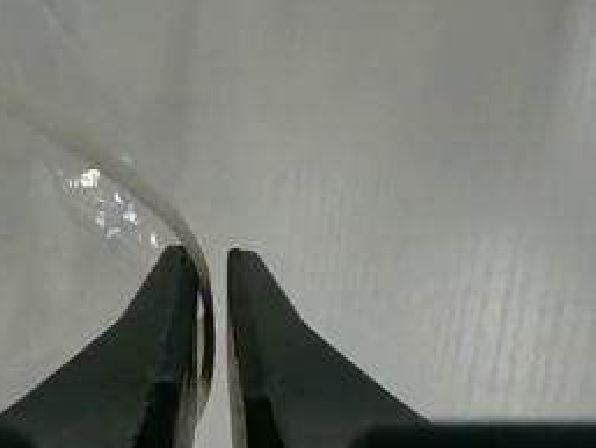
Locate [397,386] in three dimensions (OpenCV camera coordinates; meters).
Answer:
(0.030, 0.050, 0.291)

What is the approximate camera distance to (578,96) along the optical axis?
25.3cm

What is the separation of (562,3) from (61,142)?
155mm

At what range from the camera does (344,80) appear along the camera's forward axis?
266mm

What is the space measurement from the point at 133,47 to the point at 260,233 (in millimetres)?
70

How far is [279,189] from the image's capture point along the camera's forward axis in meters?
0.28

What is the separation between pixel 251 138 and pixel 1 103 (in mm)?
82

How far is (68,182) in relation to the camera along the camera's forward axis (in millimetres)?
286

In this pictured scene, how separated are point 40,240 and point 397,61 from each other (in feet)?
0.42

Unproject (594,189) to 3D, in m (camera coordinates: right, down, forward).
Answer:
(0.082, -0.010, 0.259)

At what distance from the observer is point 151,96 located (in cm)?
28.1

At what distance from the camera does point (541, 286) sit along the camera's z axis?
27.1 centimetres

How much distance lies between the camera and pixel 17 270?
29.8 centimetres

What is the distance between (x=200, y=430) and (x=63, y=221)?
85mm

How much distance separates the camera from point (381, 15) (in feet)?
0.85

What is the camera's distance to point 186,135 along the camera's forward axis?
0.28 meters

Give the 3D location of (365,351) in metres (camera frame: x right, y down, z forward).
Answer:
(0.020, 0.039, 0.290)

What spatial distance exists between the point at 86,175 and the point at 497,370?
0.14 metres
